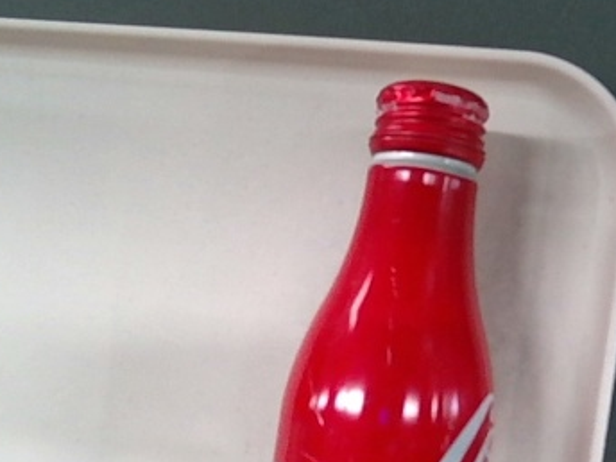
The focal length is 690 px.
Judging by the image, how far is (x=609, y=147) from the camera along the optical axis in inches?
7.32

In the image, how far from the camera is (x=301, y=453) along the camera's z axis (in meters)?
0.162

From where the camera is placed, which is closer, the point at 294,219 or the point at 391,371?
the point at 391,371

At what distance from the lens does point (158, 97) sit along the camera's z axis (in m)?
0.233

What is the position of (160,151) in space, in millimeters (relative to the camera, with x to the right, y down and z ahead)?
(-47, -25, 231)

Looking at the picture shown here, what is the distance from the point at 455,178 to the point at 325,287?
0.058 meters

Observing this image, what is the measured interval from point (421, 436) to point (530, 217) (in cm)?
7.4

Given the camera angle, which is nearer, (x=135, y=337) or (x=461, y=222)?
(x=461, y=222)

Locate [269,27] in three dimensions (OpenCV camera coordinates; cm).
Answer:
(-1.1, -6.3, 22.3)

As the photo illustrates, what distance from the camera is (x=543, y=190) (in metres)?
0.191

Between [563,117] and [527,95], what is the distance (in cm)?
1.2

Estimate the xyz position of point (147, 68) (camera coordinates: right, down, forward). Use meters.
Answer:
(-0.051, -0.052, 0.235)

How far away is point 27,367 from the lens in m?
0.236

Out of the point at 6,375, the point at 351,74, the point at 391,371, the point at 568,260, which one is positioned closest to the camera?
the point at 391,371

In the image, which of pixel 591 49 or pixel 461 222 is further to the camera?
pixel 591 49

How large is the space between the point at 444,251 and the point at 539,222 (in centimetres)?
4.1

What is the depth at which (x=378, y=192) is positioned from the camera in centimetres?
17.3

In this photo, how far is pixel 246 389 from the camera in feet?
0.693

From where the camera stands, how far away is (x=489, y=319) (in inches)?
7.52

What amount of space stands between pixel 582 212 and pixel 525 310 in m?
0.032

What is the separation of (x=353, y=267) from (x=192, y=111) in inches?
3.45

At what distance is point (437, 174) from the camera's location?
16.8 cm

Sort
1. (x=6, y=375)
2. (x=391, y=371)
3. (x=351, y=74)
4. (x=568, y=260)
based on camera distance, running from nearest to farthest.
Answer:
(x=391, y=371) < (x=568, y=260) < (x=351, y=74) < (x=6, y=375)
